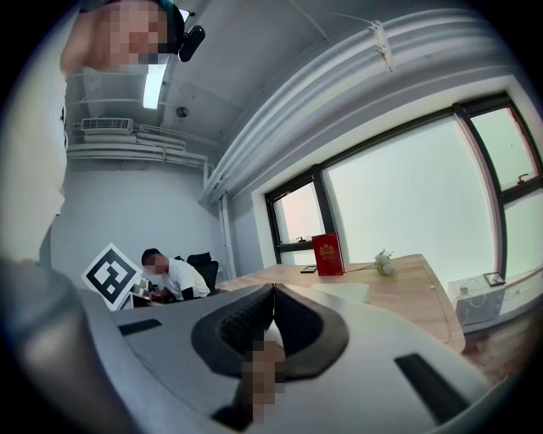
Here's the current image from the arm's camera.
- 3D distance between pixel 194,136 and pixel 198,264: 2.38 m.
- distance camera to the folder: 0.39 m.
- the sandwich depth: No sandwich visible.
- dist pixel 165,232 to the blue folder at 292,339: No blue folder in this image.
